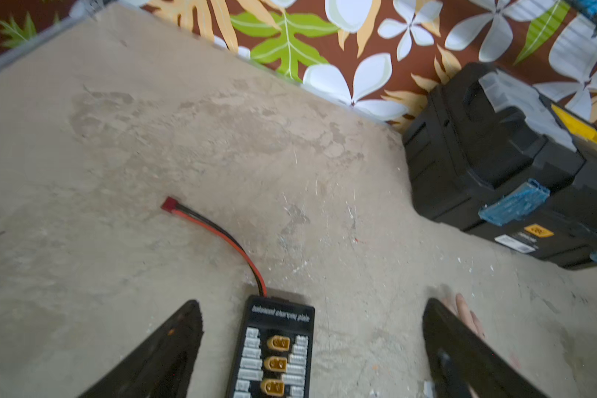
How much left-right adjustment before the fingers are lined up with the black toolbox at x=478, y=151 in inches? Tell me briefly. Should be 8.3 in right.
How far away along the pointing direction is the black toolbox at x=478, y=151 from the gripper fingertips in inches? Tell me briefly. 9.2 in from the fingertips.
